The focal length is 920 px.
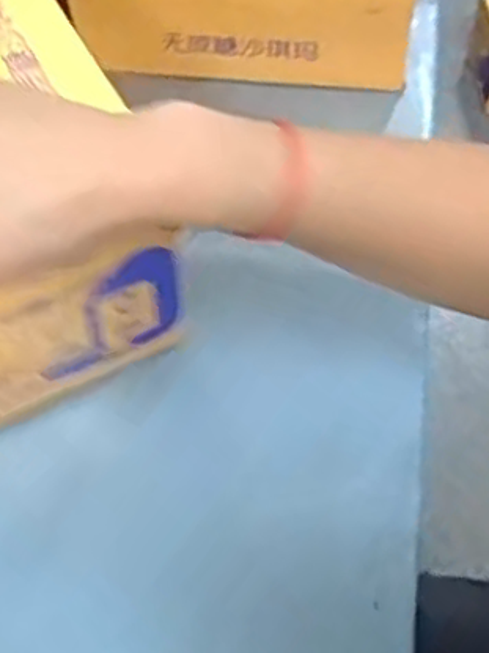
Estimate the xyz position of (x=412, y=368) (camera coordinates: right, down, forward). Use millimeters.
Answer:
(89, 22, 489)

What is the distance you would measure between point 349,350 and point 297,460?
65 mm

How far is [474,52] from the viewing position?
4.399ft

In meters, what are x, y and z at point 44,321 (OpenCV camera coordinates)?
(-0.091, -0.002, 0.423)

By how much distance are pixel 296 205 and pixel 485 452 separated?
782 millimetres

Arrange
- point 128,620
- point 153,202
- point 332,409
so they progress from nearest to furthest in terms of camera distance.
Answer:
point 153,202
point 128,620
point 332,409

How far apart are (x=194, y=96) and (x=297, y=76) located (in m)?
0.072

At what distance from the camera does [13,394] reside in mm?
457

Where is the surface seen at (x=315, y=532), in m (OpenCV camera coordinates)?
(0.034, 0.098, 0.450)

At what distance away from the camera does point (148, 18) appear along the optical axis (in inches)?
22.08

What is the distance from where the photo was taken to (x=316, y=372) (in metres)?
0.487

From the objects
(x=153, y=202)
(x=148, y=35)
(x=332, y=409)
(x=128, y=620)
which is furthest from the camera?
(x=148, y=35)

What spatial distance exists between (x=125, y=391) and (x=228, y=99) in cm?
22.3

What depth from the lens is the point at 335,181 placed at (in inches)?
13.40

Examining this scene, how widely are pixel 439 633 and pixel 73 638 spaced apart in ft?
0.646

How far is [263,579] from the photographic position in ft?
1.450

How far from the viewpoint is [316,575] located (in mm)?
441

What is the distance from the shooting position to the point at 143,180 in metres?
0.334

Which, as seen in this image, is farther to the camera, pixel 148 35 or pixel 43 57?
pixel 148 35

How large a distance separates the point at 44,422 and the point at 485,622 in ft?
0.858

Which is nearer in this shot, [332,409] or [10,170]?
[10,170]

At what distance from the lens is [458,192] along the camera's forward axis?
336 mm

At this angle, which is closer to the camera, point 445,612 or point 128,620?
point 128,620
